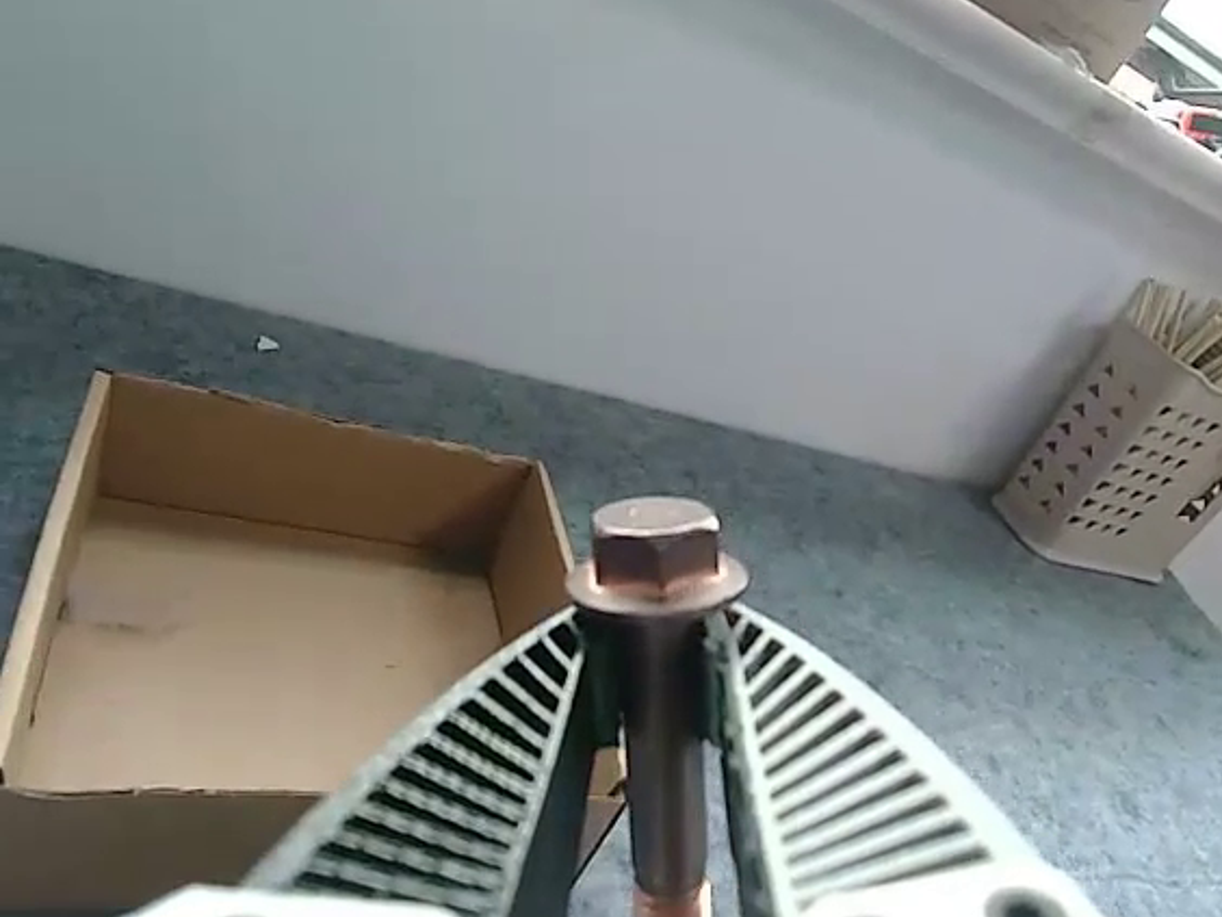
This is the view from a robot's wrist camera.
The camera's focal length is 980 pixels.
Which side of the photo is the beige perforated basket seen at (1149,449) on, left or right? Right.
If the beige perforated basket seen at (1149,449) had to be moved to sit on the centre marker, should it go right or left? Left.
